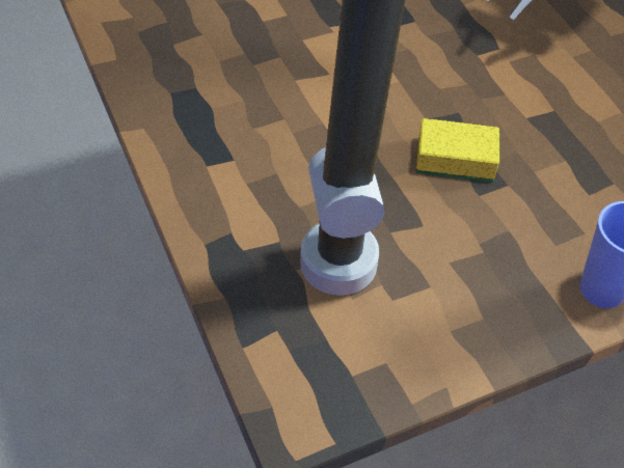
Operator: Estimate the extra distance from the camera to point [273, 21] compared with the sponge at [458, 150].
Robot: Roughly 0.208 metres.
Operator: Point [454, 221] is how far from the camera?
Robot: Roughly 1.055 metres.
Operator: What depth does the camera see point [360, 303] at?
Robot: Roughly 0.975 metres.
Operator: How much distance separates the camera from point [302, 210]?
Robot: Roughly 1.058 metres.
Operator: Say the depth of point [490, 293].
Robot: Roughly 0.990 metres.
